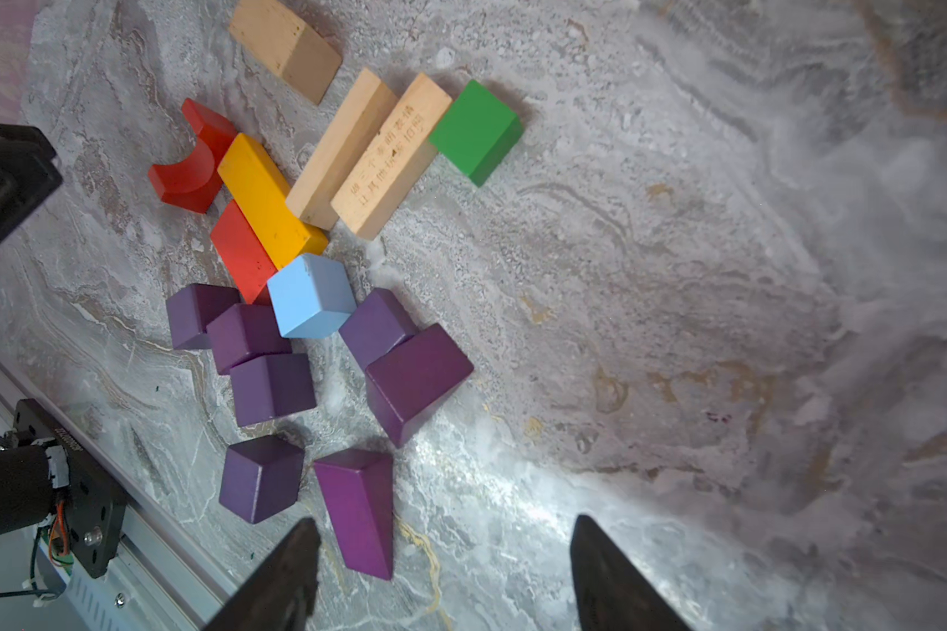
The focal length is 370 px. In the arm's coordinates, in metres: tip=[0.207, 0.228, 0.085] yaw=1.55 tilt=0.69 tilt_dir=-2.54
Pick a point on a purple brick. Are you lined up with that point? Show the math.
Purple brick: pixel (355, 474)
Going straight down, the gripper lands at: (516, 463)
Gap right in the picture ≈ -0.068 m
Gap up in the picture ≈ -0.006 m
Picture right, in the arm's axes = (cos(yaw), sin(yaw)) = (cos(1.55), sin(1.55)) = (0.021, 1.000)
Picture up, in the arm's axes = (-sin(yaw), cos(yaw)) = (-1.000, 0.021)
Move = gap right * picture right + gap up * picture up = -0.068 * (0.021, 1.000) + (-0.006) * (-1.000, 0.021) = (0.005, -0.068) m
New position = tip + move = (0.207, 0.228) + (0.005, -0.068) = (0.212, 0.160) m
Distance to move = sqrt(0.005^2 + (-0.068)^2) = 0.068 m
Lined up (within 0.02 m)? 0.068 >= 0.02, so no
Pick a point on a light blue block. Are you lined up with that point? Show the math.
Light blue block: pixel (314, 303)
Going straight down, the gripper lands at: (516, 463)
Gap right in the picture ≈ -0.088 m
Gap up in the picture ≈ 0.067 m
Picture right, in the arm's axes = (cos(yaw), sin(yaw)) = (cos(1.55), sin(1.55)) = (0.021, 1.000)
Picture up, in the arm's axes = (-sin(yaw), cos(yaw)) = (-1.000, 0.021)
Move = gap right * picture right + gap up * picture up = -0.088 * (0.021, 1.000) + 0.067 * (-1.000, 0.021) = (-0.069, -0.087) m
New position = tip + move = (0.207, 0.228) + (-0.069, -0.087) = (0.138, 0.141) m
Distance to move = sqrt((-0.069)^2 + (-0.087)^2) = 0.111 m
Lined up (within 0.02 m)? 0.111 >= 0.02, so no
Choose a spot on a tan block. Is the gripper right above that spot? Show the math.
Tan block: pixel (399, 155)
Going straight down, the gripper lands at: (516, 463)
Gap right in the picture ≈ -0.050 m
Gap up in the picture ≈ 0.133 m
Picture right, in the arm's axes = (cos(yaw), sin(yaw)) = (cos(1.55), sin(1.55)) = (0.021, 1.000)
Picture up, in the arm's axes = (-sin(yaw), cos(yaw)) = (-1.000, 0.021)
Move = gap right * picture right + gap up * picture up = -0.050 * (0.021, 1.000) + 0.133 * (-1.000, 0.021) = (-0.134, -0.047) m
New position = tip + move = (0.207, 0.228) + (-0.134, -0.047) = (0.073, 0.181) m
Distance to move = sqrt((-0.134)^2 + (-0.047)^2) = 0.142 m
Lined up (within 0.02 m)? 0.142 >= 0.02, so no
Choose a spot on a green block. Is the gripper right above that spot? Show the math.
Green block: pixel (477, 132)
Going straight down, the gripper lands at: (516, 463)
Gap right in the picture ≈ -0.011 m
Gap up in the picture ≈ 0.134 m
Picture right, in the arm's axes = (cos(yaw), sin(yaw)) = (cos(1.55), sin(1.55)) = (0.021, 1.000)
Picture up, in the arm's axes = (-sin(yaw), cos(yaw)) = (-1.000, 0.021)
Move = gap right * picture right + gap up * picture up = -0.011 * (0.021, 1.000) + 0.134 * (-1.000, 0.021) = (-0.134, -0.008) m
New position = tip + move = (0.207, 0.228) + (-0.134, -0.008) = (0.073, 0.220) m
Distance to move = sqrt((-0.134)^2 + (-0.008)^2) = 0.134 m
Lined up (within 0.02 m)? 0.134 >= 0.02, so no
